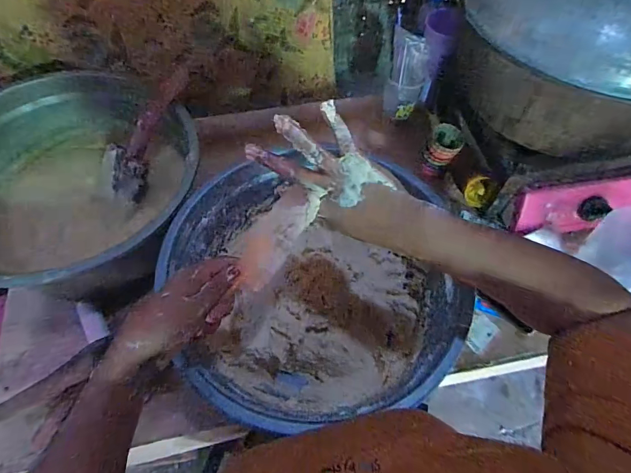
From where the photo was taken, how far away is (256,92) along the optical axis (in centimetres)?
88.8

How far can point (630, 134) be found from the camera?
53.5 centimetres

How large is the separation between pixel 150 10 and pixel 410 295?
0.715 meters

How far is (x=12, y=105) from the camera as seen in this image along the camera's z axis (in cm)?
66.5

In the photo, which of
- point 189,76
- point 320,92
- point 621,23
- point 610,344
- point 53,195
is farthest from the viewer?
point 320,92

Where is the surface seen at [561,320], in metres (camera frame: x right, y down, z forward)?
(0.238, 0.082, 0.362)

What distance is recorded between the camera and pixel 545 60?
47.4cm

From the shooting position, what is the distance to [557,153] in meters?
0.580

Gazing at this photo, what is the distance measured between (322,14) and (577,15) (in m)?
0.506

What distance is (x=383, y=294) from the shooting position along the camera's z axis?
0.600m

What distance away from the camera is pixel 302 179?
1.196 feet

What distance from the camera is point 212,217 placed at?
583 mm

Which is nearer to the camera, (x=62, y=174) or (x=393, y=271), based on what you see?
(x=393, y=271)

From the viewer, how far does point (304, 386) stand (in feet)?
1.888

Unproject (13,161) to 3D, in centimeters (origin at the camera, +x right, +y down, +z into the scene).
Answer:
(-56.5, -14.0, 69.9)

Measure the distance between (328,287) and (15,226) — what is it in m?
0.540

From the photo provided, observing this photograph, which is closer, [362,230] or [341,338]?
[362,230]

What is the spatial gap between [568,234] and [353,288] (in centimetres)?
43.2

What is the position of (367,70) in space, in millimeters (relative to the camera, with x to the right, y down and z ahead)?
(149, -469, 1058)

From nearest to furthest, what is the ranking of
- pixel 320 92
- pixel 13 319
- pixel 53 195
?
pixel 13 319 < pixel 53 195 < pixel 320 92

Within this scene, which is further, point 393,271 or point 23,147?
point 23,147

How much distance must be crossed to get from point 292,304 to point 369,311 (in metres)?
0.122

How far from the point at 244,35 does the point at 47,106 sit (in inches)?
15.87
